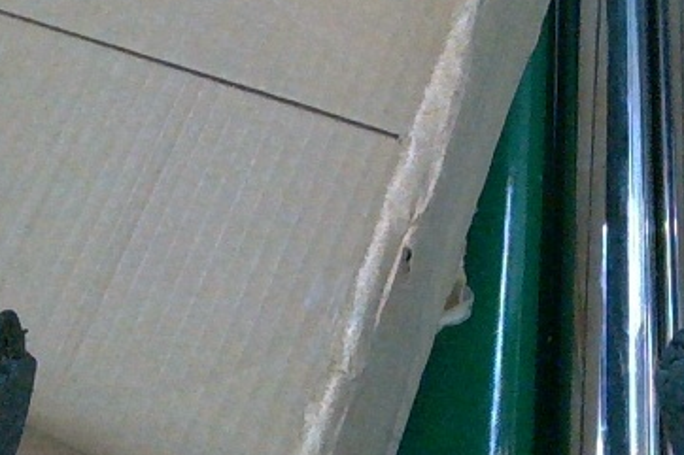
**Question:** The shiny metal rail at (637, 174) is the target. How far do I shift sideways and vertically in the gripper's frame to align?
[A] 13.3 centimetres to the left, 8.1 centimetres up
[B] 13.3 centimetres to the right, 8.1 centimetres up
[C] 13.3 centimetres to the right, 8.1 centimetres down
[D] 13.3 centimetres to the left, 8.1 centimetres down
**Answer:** C

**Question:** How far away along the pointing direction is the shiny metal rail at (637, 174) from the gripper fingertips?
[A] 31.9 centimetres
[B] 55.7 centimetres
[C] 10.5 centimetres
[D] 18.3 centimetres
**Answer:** D

